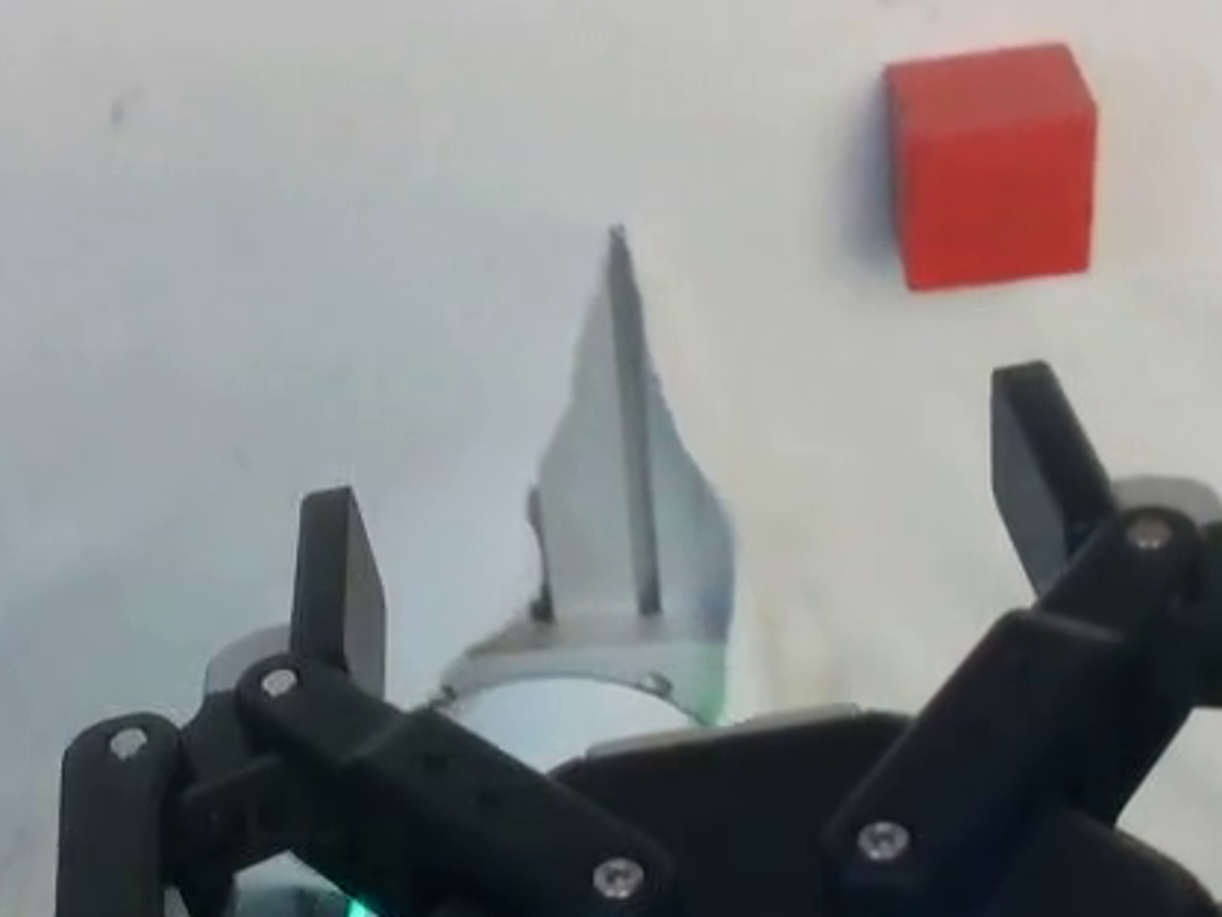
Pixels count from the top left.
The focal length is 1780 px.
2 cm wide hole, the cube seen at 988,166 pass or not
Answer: no
